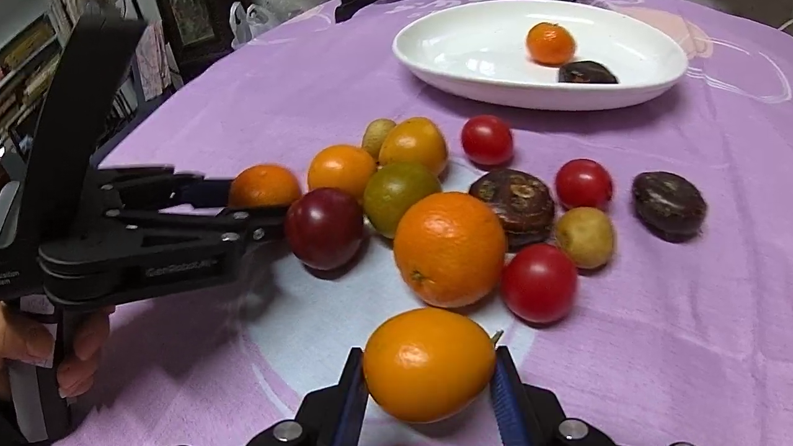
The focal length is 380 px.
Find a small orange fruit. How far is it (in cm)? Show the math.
Position in the image: (449, 247)
Edge pixels: (425, 198), (476, 300)
Size in pixels = sqrt((476 - 425)^2 + (300 - 198)^2) = 114 px
Physical size: about 4.4 cm
Depth = focal length * physical size / size in pixels = 380 * 4.4 / 114 = 14.7 cm
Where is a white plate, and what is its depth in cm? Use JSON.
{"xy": [469, 51], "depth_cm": 32.3}
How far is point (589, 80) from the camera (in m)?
0.21
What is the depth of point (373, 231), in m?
0.20
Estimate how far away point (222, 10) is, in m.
1.12
